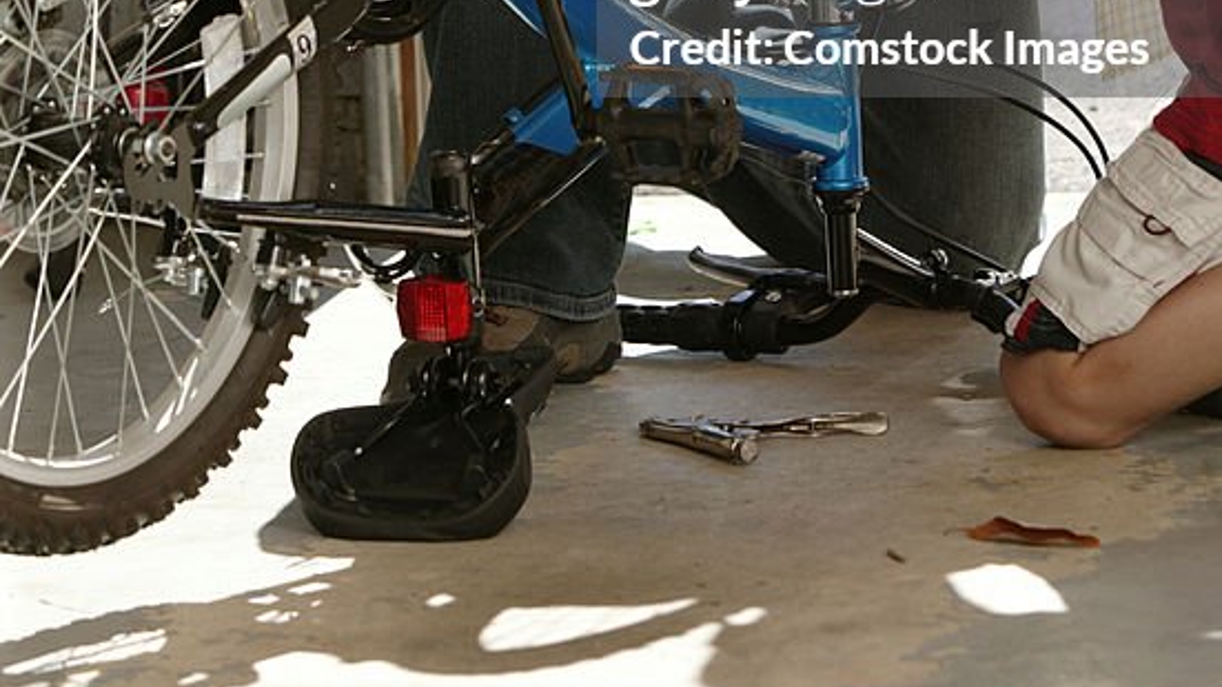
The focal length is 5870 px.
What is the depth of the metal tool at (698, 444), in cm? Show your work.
Opposite edges: (639, 423), (759, 452)
Actual span across the view ≈ 10.9 cm
Span in pixels = sqrt((759 - 639)^2 + (452 - 423)^2) = 123 px
Distance = focal length * actual span / span in pixels = 5870 * 10.9 / 123 = 520.2 cm
